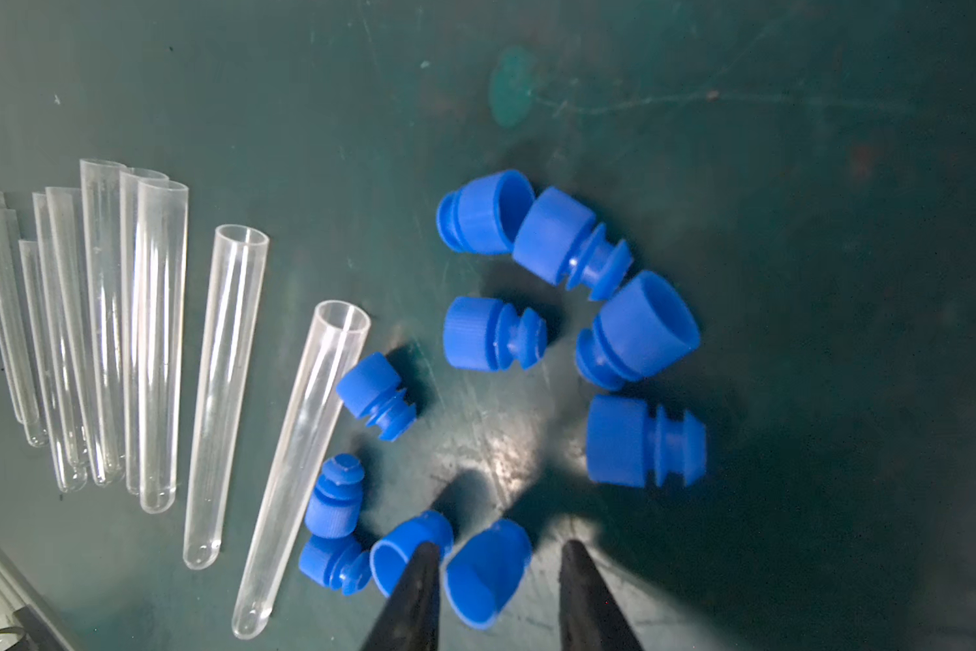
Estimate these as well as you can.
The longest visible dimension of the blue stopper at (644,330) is 22 mm.
